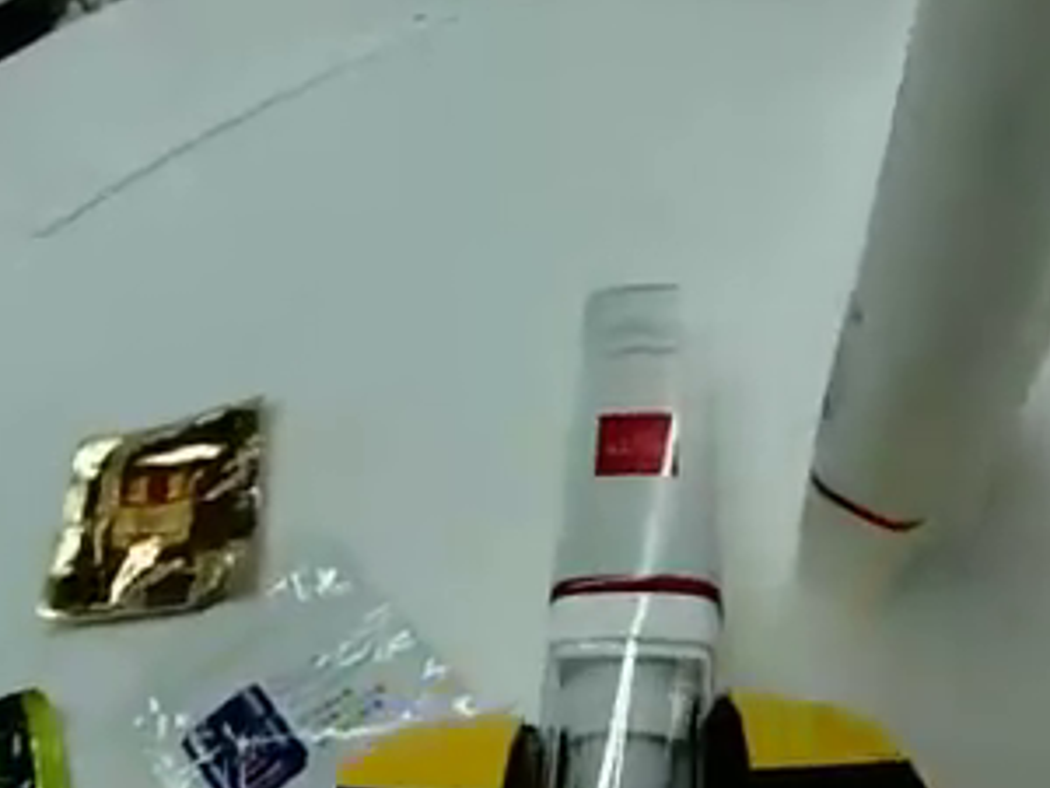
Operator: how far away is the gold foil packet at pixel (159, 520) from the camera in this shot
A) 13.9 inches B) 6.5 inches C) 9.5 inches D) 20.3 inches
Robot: B) 6.5 inches
